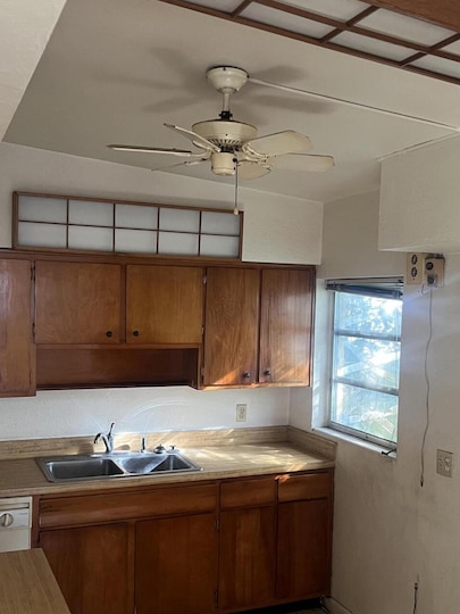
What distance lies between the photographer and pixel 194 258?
407 centimetres

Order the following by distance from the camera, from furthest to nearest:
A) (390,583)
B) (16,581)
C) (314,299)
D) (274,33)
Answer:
(314,299) → (390,583) → (16,581) → (274,33)

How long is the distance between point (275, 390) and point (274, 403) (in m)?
0.09

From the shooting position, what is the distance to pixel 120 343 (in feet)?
12.8

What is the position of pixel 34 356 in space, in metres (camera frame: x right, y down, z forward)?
(-1.04, 0.27, 3.75)

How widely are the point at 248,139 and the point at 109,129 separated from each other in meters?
1.18

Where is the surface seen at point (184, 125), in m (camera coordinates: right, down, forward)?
(-0.20, -0.82, 3.17)

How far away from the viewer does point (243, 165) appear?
8.38 feet

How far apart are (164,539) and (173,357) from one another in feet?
3.77

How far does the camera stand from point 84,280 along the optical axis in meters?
3.83

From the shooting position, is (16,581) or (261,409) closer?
(16,581)

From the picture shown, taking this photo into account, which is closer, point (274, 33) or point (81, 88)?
point (274, 33)

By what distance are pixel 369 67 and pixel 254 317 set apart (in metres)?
2.19

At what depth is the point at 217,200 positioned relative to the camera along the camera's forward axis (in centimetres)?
424

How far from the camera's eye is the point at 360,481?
394cm

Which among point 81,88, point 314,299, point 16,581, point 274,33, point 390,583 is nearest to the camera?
point 274,33

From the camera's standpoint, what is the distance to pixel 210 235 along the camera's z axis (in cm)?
416

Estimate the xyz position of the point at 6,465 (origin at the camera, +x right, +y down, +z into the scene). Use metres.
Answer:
(-1.23, 0.88, 3.85)

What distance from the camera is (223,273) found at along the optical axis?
4.16 metres

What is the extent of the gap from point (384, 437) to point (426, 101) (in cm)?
209

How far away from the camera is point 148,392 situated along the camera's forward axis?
4349 mm

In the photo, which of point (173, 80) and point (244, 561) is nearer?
point (173, 80)

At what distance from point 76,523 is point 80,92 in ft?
6.99
